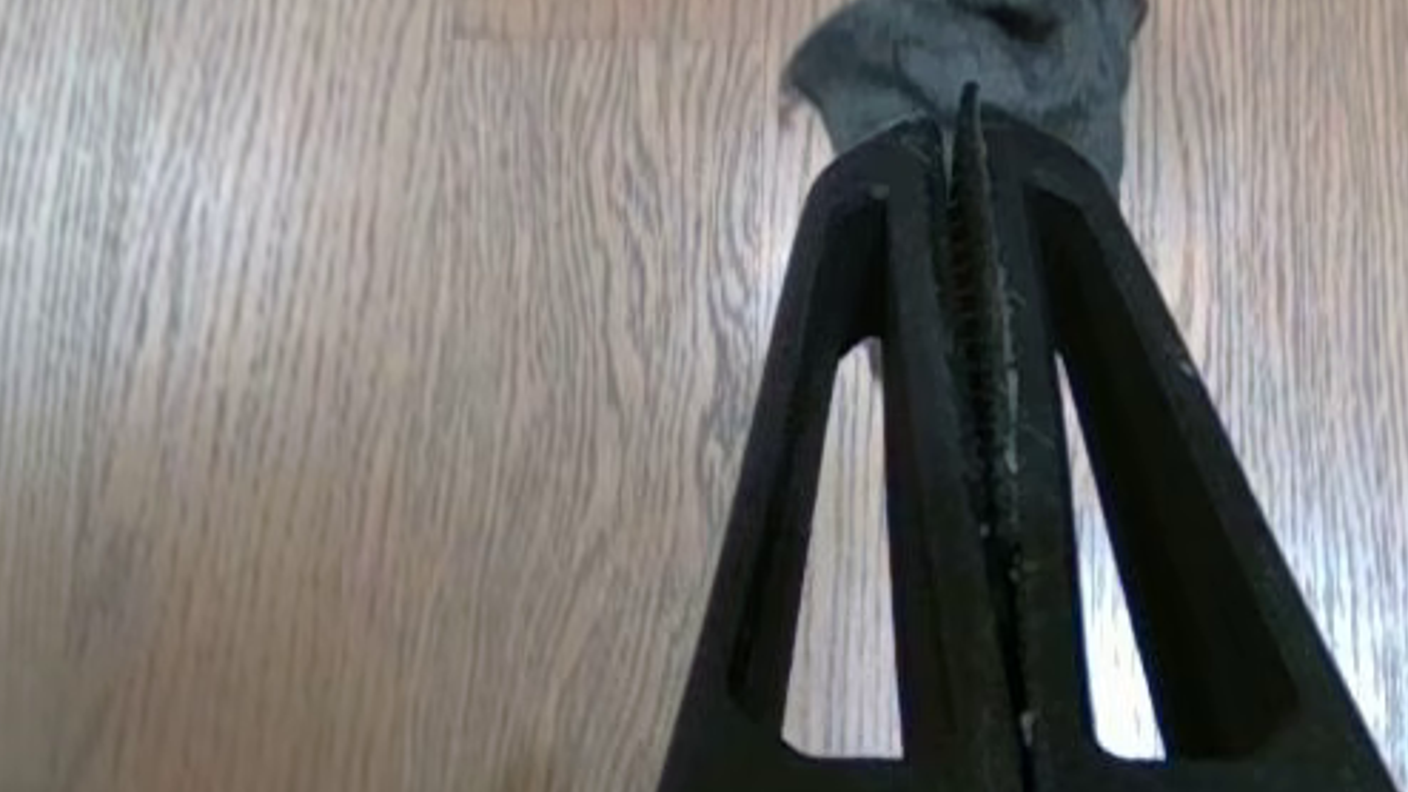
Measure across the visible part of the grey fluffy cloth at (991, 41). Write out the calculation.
Physical size ≈ 12.3 cm
Endpoints: (825, 22), (1131, 58)
Size in pixels = √((1131 - 825)² + (58 - 22)²) = 308 px
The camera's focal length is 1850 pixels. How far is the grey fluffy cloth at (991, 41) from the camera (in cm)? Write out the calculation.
Depth = focal length · physical size / size in pixels = 1850 · 12.3 / 308 = 73.9 cm
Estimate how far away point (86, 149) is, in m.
0.74
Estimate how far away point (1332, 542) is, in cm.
66.8
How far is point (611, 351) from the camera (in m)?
0.70
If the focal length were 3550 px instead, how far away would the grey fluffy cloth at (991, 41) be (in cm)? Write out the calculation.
Depth = focal length · physical size / size in pixels = 3550 · 12.3 / 308 = 141.8 cm
